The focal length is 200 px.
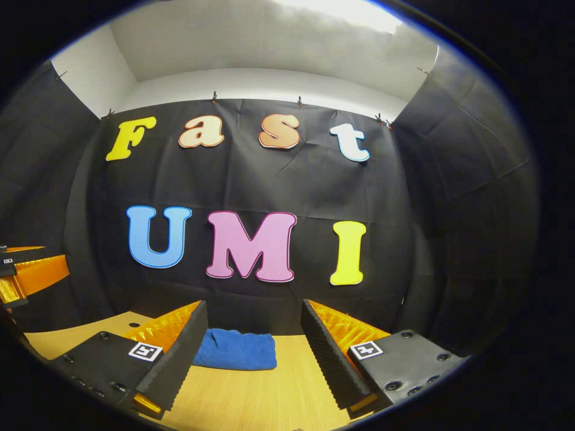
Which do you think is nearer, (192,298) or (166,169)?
(192,298)

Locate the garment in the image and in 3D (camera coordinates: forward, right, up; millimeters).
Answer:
(236, 350), at (528, -161, -575)

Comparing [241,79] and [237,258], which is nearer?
[237,258]

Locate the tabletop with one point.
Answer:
[263,395]

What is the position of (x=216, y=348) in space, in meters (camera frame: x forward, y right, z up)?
(0.517, -0.237, -0.574)

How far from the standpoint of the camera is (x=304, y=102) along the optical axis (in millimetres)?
1078

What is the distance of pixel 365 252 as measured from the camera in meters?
0.80

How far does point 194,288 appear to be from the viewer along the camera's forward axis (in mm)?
673

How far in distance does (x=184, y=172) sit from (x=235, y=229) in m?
0.40

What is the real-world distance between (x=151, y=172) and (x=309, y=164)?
0.77m

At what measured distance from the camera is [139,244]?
0.65m

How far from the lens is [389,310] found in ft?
2.53

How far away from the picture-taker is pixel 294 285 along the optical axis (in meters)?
0.73

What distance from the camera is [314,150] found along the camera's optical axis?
2.960ft

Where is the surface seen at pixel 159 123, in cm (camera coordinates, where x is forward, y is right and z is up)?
(81.5, -71.6, 63.6)

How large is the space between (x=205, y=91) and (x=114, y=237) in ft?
4.22

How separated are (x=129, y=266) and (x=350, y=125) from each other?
1.47 meters

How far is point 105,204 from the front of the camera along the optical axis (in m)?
0.64
